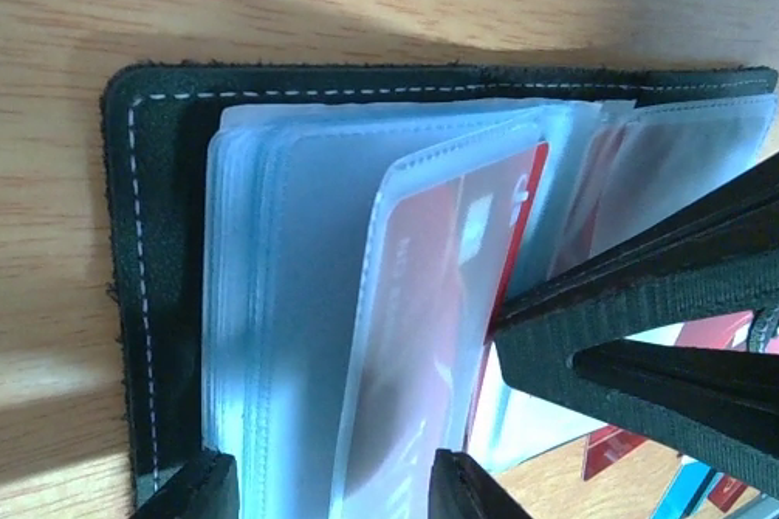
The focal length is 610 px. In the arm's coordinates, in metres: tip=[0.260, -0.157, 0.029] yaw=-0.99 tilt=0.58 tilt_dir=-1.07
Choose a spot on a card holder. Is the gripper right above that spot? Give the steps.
Card holder: pixel (160, 110)
Going straight down, the gripper lands at: (303, 446)
Error right in the image ≈ -0.015 m
Error up in the image ≈ 0.057 m
Image right, in the arm's axes = (cos(yaw), sin(yaw)) = (cos(-0.99), sin(-0.99)) = (0.549, -0.836)
Image up, in the arm's axes = (-sin(yaw), cos(yaw)) = (0.836, 0.549)
Move = error right × image right + error up × image up = -0.015 × (0.549, -0.836) + 0.057 × (0.836, 0.549) = (0.039, 0.044) m
New position = tip + move = (0.260, -0.157) + (0.039, 0.044) = (0.299, -0.113) m
Distance to move = √(0.039² + 0.044²) = 0.059 m
Lined up (within 0.02 m)? 0.059 ≥ 0.02, so no
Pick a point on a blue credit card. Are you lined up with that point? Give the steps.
Blue credit card: pixel (694, 482)
Going straight down, the gripper lands at: (303, 446)
Error right in the image ≈ 0.208 m
Error up in the image ≈ -0.140 m
Image right, in the arm's axes = (cos(yaw), sin(yaw)) = (cos(-0.99), sin(-0.99)) = (0.549, -0.836)
Image up, in the arm's axes = (-sin(yaw), cos(yaw)) = (0.836, 0.549)
Move = error right × image right + error up × image up = 0.208 × (0.549, -0.836) + (-0.140) × (0.836, 0.549) = (-0.003, -0.251) m
New position = tip + move = (0.260, -0.157) + (-0.003, -0.251) = (0.257, -0.408) m
Distance to move = √((-0.003)² + (-0.251)²) = 0.251 m
Lined up (within 0.02 m)? 0.251 ≥ 0.02, so no
